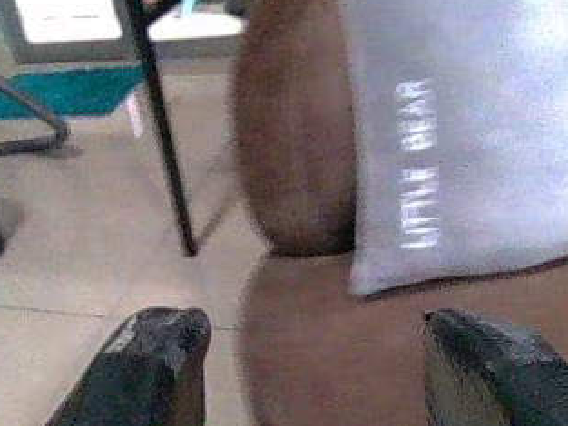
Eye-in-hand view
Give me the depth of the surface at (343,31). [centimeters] 67.8
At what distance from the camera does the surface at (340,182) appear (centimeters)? 70.8
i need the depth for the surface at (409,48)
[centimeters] 63.8
